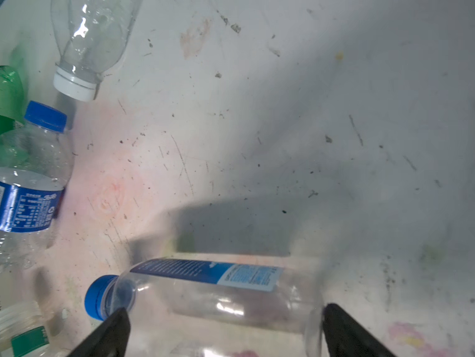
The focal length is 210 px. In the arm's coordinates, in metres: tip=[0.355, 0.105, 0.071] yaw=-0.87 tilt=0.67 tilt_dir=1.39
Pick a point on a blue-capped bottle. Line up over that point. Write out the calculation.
Blue-capped bottle: pixel (30, 159)
Going straight down, the gripper lands at: (259, 276)
Offset right in the image ~ -0.204 m
Offset up in the image ~ 0.086 m
Image right, in the arm's axes = (cos(yaw), sin(yaw)) = (cos(-0.87), sin(-0.87)) = (0.645, -0.764)
Image up, in the arm's axes = (-sin(yaw), cos(yaw)) = (0.764, 0.645)
Move = offset right * image right + offset up * image up = -0.204 * (0.645, -0.764) + 0.086 * (0.764, 0.645) = (-0.066, 0.211) m
Target = tip + move = (0.355, 0.105) + (-0.066, 0.211) = (0.289, 0.316) m
Distance to move = sqrt((-0.066)**2 + 0.211**2) = 0.221 m
Lined up to begin with (within 0.02 m)? 0.221 >= 0.02, so no
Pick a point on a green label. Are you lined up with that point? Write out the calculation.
Green label: pixel (30, 339)
Going straight down, the gripper lands at: (259, 276)
Offset right in the image ~ -0.224 m
Offset up in the image ~ -0.079 m
Image right, in the arm's axes = (cos(yaw), sin(yaw)) = (cos(-0.87), sin(-0.87)) = (0.645, -0.764)
Image up, in the arm's axes = (-sin(yaw), cos(yaw)) = (0.764, 0.645)
Move = offset right * image right + offset up * image up = -0.224 * (0.645, -0.764) + (-0.079) * (0.764, 0.645) = (-0.205, 0.120) m
Target = tip + move = (0.355, 0.105) + (-0.205, 0.120) = (0.150, 0.225) m
Distance to move = sqrt((-0.205)**2 + 0.120**2) = 0.238 m
Lined up (within 0.02 m)? 0.238 >= 0.02, so no
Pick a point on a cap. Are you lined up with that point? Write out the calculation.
Cap: pixel (78, 89)
Going straight down, the gripper lands at: (259, 276)
Offset right in the image ~ -0.158 m
Offset up in the image ~ 0.145 m
Image right, in the arm's axes = (cos(yaw), sin(yaw)) = (cos(-0.87), sin(-0.87)) = (0.645, -0.764)
Image up, in the arm's axes = (-sin(yaw), cos(yaw)) = (0.764, 0.645)
Move = offset right * image right + offset up * image up = -0.158 * (0.645, -0.764) + 0.145 * (0.764, 0.645) = (0.009, 0.214) m
Target = tip + move = (0.355, 0.105) + (0.009, 0.214) = (0.364, 0.319) m
Distance to move = sqrt(0.009**2 + 0.214**2) = 0.214 m
Lined up (within 0.02 m)? 0.214 >= 0.02, so no
